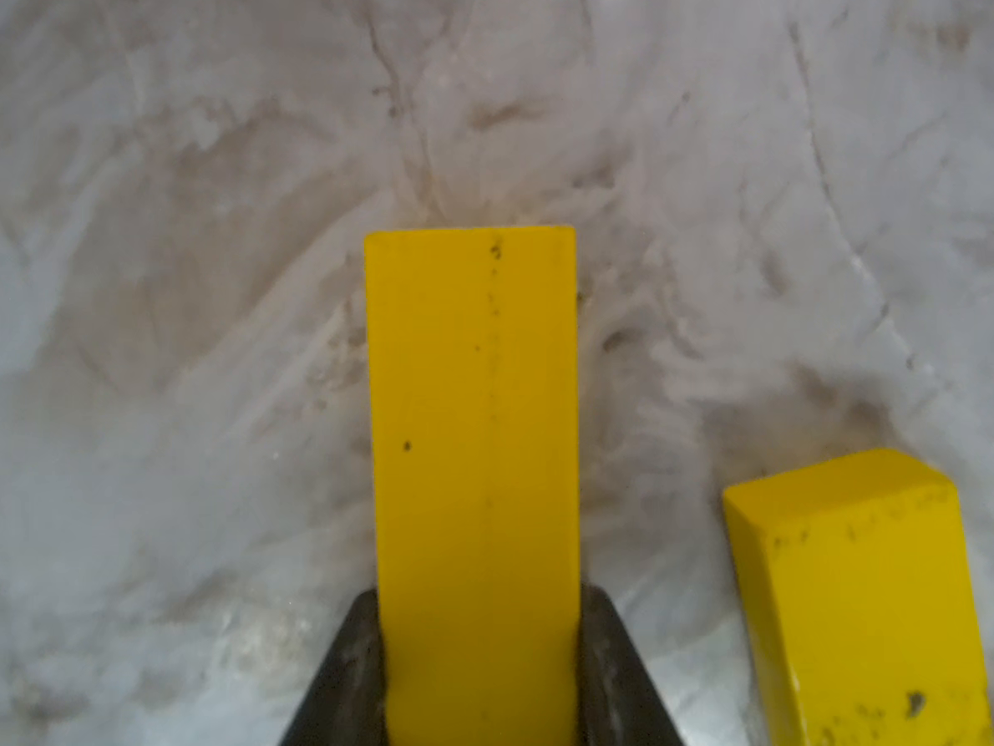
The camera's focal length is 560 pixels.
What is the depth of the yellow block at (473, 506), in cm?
8.0
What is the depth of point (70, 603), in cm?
9.7
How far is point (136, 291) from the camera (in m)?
0.093
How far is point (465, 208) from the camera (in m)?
0.093
